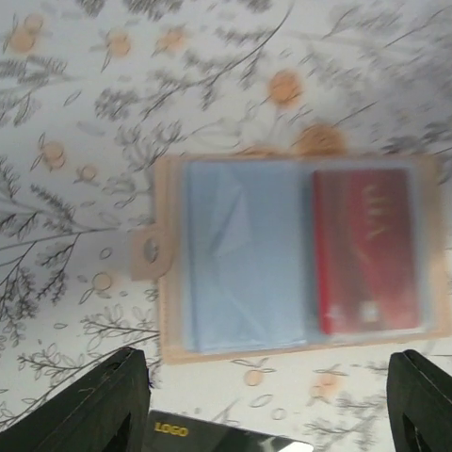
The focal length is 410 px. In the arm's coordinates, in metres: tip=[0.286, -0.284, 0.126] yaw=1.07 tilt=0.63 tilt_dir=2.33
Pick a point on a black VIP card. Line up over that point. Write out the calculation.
Black VIP card: pixel (179, 433)
Spot straight below the gripper: (221, 328)
Offset right in the picture ≈ -0.020 m
Offset up in the picture ≈ -0.050 m
Picture right, in the arm's axes = (cos(yaw), sin(yaw)) = (cos(1.07), sin(1.07)) = (0.480, 0.877)
Picture up, in the arm's axes = (-sin(yaw), cos(yaw)) = (-0.877, 0.480)
Move = offset right × picture right + offset up × picture up = -0.020 × (0.480, 0.877) + (-0.050) × (-0.877, 0.480) = (0.034, -0.042) m
Target = tip + move = (0.286, -0.284) + (0.034, -0.042) = (0.320, -0.326) m
Distance to move = √(0.034² + (-0.042)²) = 0.054 m
Already lined up (within 0.02 m)? 0.054 ≥ 0.02, so no
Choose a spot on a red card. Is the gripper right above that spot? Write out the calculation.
Red card: pixel (362, 204)
Spot straight below the gripper: (221, 328)
Offset right in the picture ≈ 0.076 m
Offset up in the picture ≈ 0.065 m
Picture right, in the arm's axes = (cos(yaw), sin(yaw)) = (cos(1.07), sin(1.07)) = (0.480, 0.877)
Picture up, in the arm's axes = (-sin(yaw), cos(yaw)) = (-0.877, 0.480)
Move = offset right × picture right + offset up × picture up = 0.076 × (0.480, 0.877) + 0.065 × (-0.877, 0.480) = (-0.021, 0.098) m
Target = tip + move = (0.286, -0.284) + (-0.021, 0.098) = (0.265, -0.186) m
Distance to move = √((-0.021)² + 0.098²) = 0.100 m
Lined up (within 0.02 m)? 0.100 ≥ 0.02, so no
